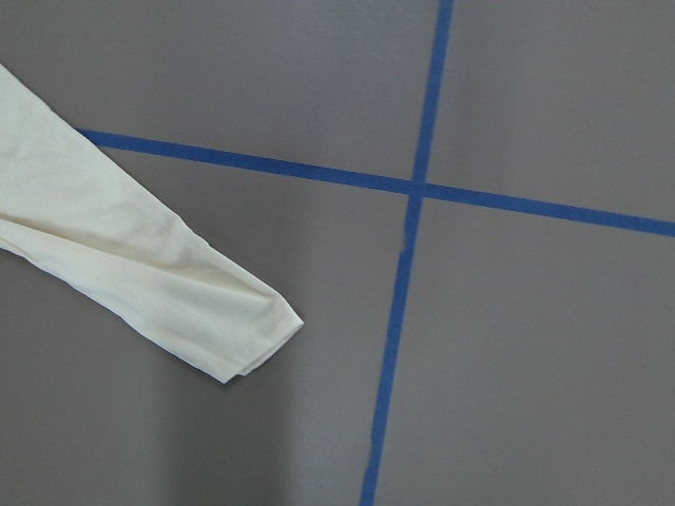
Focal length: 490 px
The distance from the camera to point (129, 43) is 34 centimetres.
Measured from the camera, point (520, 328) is 35 centimetres away.
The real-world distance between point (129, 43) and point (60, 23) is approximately 5 centimetres.
